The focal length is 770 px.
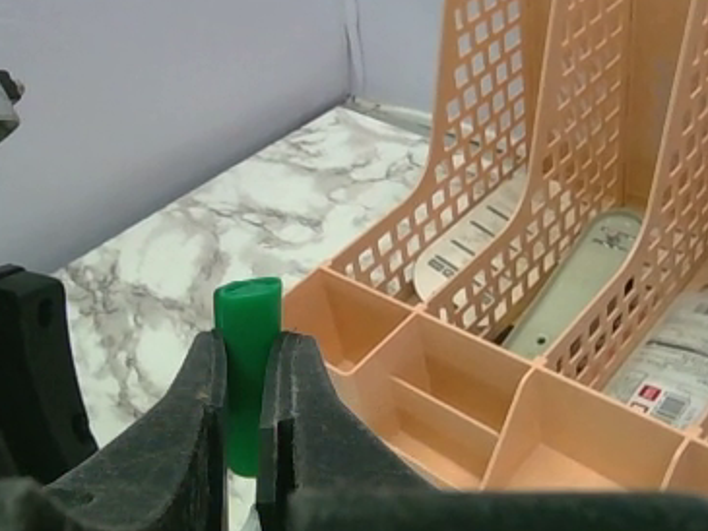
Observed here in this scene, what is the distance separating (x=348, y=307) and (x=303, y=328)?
33mm

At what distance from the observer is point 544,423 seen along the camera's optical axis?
43.1 centimetres

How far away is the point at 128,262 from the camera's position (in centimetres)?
71.0

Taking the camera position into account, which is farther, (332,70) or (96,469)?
(332,70)

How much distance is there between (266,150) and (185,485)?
77.1 centimetres

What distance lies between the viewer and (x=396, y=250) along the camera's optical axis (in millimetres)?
562

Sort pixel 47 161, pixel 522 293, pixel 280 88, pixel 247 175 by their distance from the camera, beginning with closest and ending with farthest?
1. pixel 522 293
2. pixel 47 161
3. pixel 247 175
4. pixel 280 88

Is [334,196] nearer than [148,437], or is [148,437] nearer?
[148,437]

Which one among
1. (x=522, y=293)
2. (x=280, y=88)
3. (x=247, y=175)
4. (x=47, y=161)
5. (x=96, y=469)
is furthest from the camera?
(x=280, y=88)

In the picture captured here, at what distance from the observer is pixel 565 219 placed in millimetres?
565

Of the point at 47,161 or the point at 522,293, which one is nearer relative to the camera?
the point at 522,293

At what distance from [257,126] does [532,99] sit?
33.9 cm

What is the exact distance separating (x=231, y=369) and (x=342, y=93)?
81.8cm

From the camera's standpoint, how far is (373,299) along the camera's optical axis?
19.06 inches

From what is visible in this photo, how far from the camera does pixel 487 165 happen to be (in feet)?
2.019

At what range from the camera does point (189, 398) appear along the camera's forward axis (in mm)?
104

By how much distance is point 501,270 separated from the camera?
20.28 inches

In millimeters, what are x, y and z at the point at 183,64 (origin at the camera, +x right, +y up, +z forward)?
(-174, 204, 761)

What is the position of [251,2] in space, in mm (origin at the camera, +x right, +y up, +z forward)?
(-107, 274, 784)

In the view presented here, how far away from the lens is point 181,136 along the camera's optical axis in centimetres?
79.1

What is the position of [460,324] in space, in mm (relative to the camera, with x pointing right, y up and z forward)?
(68, -38, 501)

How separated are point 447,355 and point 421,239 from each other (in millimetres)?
138

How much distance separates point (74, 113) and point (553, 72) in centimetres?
45.0
